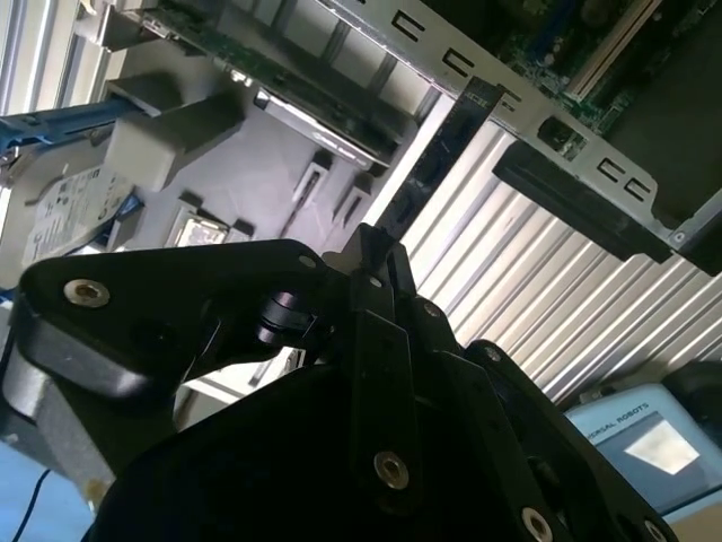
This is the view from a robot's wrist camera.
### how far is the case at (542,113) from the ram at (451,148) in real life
approx. 5.3 centimeters

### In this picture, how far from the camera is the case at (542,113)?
approx. 16.8 centimeters

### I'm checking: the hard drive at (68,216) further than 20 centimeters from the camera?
yes

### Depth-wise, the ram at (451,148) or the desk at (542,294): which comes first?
the ram

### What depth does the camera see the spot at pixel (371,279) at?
approx. 12.3 centimeters

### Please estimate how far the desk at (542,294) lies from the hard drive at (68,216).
approx. 37.3 centimeters

